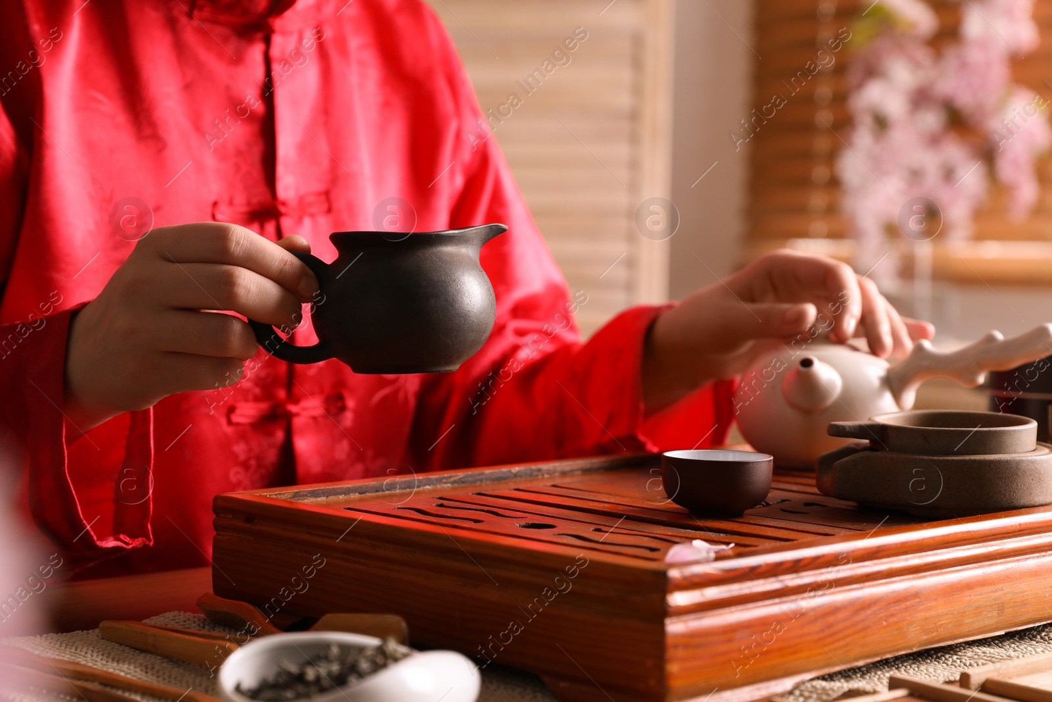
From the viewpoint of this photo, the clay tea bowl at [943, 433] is 81.4 centimetres away.
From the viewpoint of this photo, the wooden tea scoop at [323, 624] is 72.2 centimetres away.
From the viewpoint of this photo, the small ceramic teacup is 78.8 centimetres away.
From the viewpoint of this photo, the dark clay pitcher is 76.4 centimetres away.
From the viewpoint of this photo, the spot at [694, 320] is 106.3 centimetres away.
